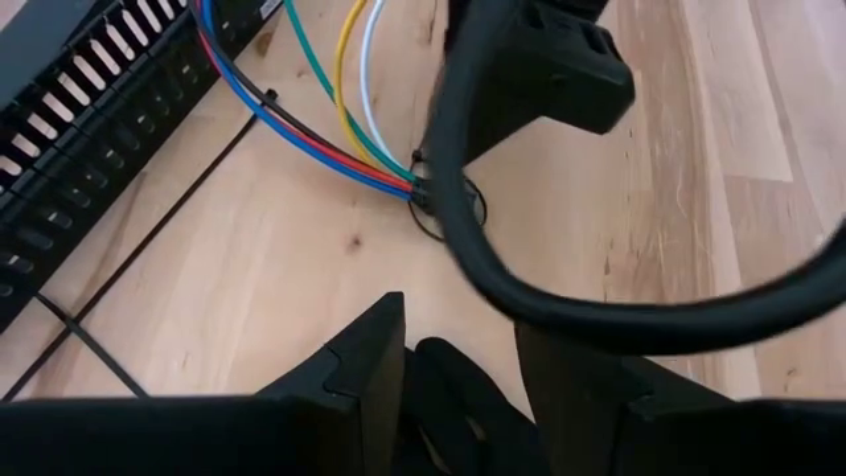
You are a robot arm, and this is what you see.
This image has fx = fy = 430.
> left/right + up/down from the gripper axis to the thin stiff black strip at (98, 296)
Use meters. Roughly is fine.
It's 0.18 meters to the left and 0.05 meters down in the gripper's frame.
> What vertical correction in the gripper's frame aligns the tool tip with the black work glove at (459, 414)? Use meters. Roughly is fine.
The up/down offset of the black work glove at (459, 414) from the tool axis, in gripper coordinates, is 0.08 meters down.
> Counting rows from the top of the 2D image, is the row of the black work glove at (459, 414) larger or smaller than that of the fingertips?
The row number is larger for the black work glove at (459, 414).
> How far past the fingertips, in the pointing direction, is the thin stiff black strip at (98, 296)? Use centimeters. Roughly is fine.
About 10 centimeters, forward only.
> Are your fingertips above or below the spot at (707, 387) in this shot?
In the shot, the fingertips are above the spot at (707, 387).
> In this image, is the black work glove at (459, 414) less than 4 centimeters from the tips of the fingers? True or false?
False
